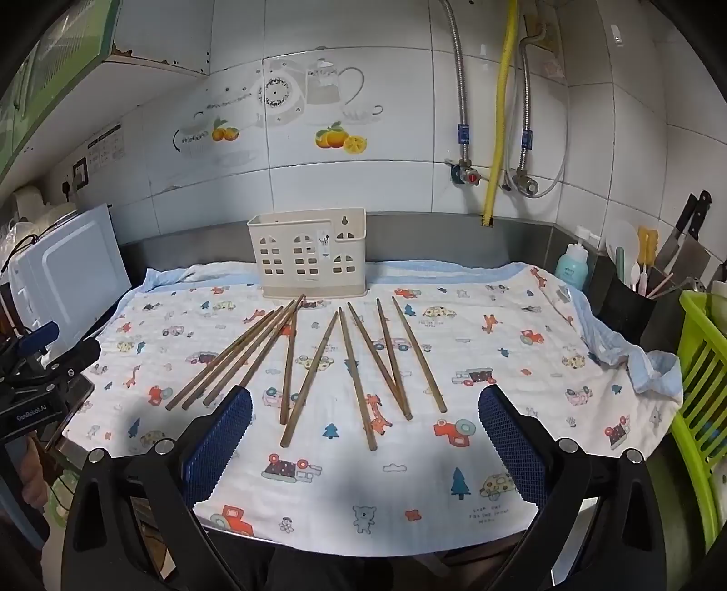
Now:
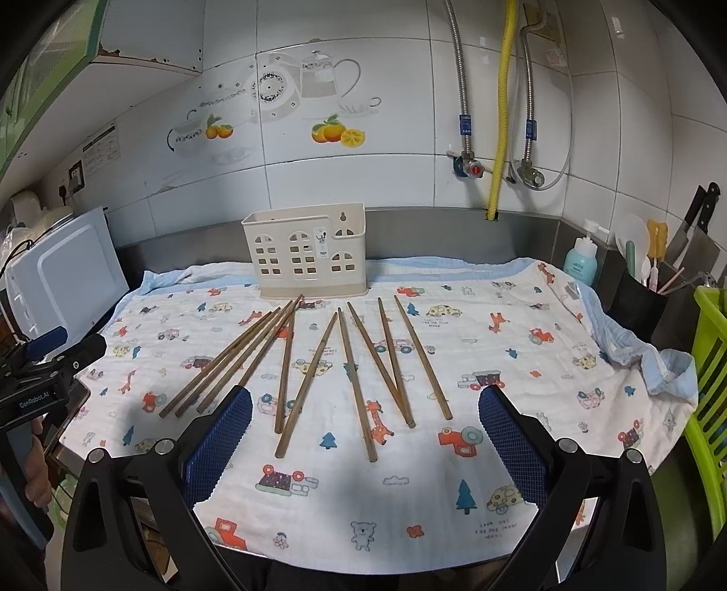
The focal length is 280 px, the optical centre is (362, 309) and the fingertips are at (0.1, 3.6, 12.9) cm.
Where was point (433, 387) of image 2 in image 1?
[429, 382]
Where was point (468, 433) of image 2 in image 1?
[461, 424]
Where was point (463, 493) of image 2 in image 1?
[457, 479]
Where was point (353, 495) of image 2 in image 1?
[354, 482]
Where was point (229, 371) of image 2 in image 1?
[234, 366]
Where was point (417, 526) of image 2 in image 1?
[415, 510]
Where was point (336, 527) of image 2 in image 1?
[338, 511]
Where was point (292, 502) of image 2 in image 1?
[297, 488]
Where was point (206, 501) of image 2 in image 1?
[207, 500]
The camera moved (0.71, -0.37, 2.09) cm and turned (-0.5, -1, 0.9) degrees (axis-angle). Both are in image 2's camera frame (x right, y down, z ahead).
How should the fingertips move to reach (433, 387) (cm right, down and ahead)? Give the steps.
Same point in image 1: (429, 382)
Lens distortion: small
Without the rotation = (429, 382) rotated by (0.5, 1, -0.9) degrees = (435, 379)
Parallax in y = 379 - 387 = -8 px, too small to triangulate
Estimated depth ≈ 29.8 cm
Right of the camera ≈ 7.9 cm
Down from the camera ≈ 8.7 cm
From the fingertips = (right, down, depth) - fingertips = (7.9, 8.7, 29.8) - (0.1, 3.6, 12.9) = (7.8, 5.1, 16.9) cm
Between the fingers? no
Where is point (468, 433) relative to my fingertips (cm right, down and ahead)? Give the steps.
Same point in image 1: (461, 424)
Lens distortion: too large to triangulate
Estimated depth ≈ 24.6 cm
Right of the camera ≈ 10.5 cm
Down from the camera ≈ 12.3 cm
From the fingertips = (right, down, depth) - fingertips = (10.5, 12.3, 24.6) - (0.1, 3.6, 12.9) = (10.4, 8.7, 11.7) cm
Between the fingers? no
